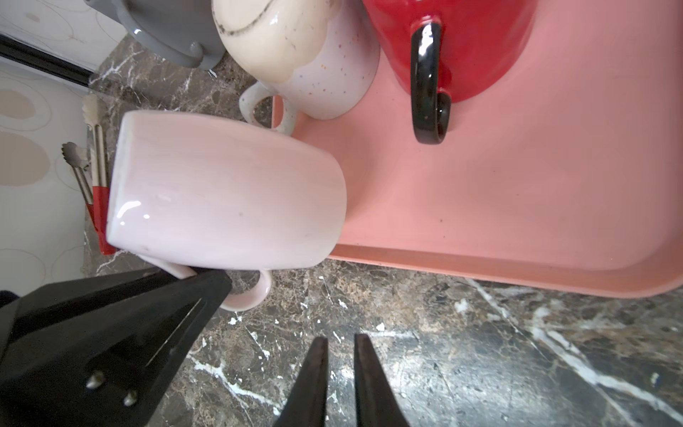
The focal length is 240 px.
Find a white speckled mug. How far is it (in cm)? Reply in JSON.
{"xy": [304, 45], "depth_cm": 14.0}
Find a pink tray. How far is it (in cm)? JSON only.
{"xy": [544, 199], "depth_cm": 13.9}
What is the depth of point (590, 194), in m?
0.129
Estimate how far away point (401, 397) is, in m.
0.175
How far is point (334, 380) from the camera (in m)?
0.203
